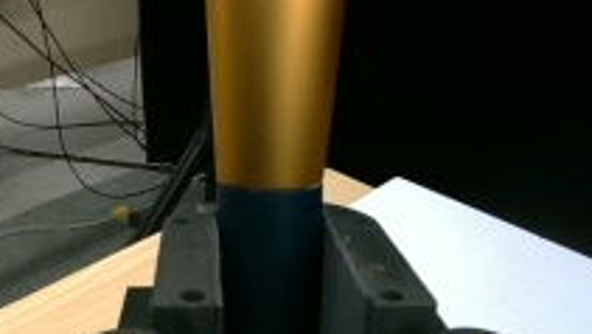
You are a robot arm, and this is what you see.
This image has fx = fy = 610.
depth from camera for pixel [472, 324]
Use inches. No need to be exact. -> About 16 in.
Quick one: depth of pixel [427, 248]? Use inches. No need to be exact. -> About 18 in.
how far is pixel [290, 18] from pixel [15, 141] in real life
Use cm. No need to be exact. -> About 226 cm.
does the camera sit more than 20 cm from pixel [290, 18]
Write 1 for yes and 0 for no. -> 0
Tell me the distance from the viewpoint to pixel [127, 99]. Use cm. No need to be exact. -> About 226 cm.
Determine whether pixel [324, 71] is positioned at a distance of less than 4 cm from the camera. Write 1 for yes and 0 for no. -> 0
